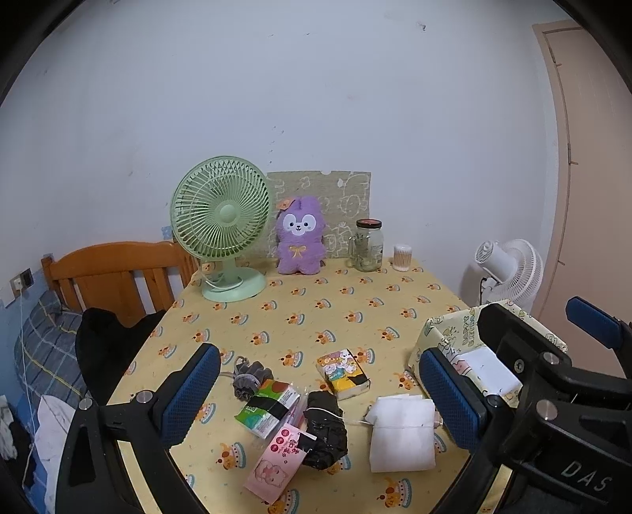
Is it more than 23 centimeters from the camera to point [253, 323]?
Yep.
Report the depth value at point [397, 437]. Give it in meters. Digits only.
0.206
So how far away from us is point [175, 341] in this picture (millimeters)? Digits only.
398
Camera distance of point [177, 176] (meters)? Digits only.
0.623
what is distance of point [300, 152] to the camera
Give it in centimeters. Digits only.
65.0
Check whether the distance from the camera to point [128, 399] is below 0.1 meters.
Nope.
